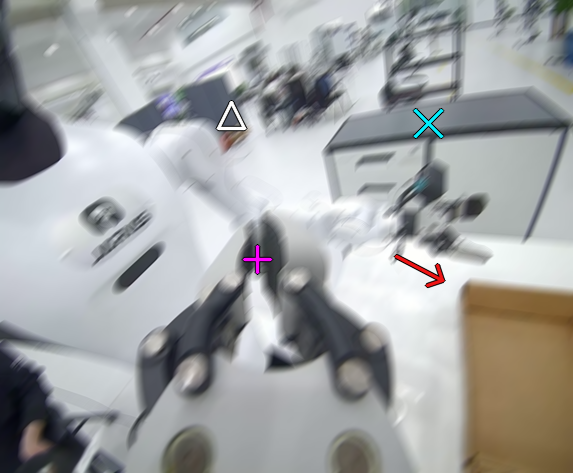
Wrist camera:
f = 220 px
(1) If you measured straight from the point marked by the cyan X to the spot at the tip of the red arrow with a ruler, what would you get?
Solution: 0.538 metres
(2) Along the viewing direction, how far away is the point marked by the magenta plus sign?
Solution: 0.123 metres
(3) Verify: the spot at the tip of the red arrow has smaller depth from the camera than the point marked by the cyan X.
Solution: yes
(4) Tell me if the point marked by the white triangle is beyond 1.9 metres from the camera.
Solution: yes
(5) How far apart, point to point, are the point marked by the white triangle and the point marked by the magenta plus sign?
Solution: 4.809 metres
